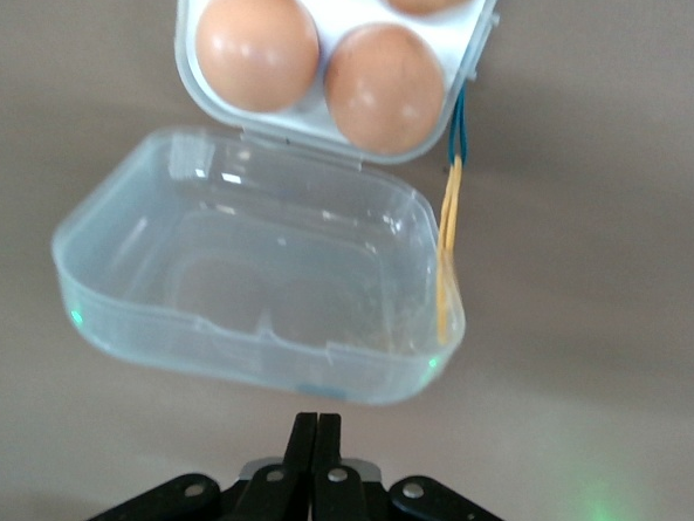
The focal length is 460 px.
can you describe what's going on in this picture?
an open plastic container lies on a plain brownish-grey surface, with brown eggs in its white half and the clear half empty. blue and yellow bands hang by its right side. a black gripper pokes in from the bottom edge.

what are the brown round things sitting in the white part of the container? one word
eggs

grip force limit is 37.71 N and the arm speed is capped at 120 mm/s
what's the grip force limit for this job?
37.71 N

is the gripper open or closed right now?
the gripper looks closed, with its two black fingers together.

Which object has the greater depth, point (x=659, y=33) or point (x=207, y=419)?
Point (x=207, y=419).

Distance of the spot located at (x=315, y=122) from the lens? Use mm.
175mm.

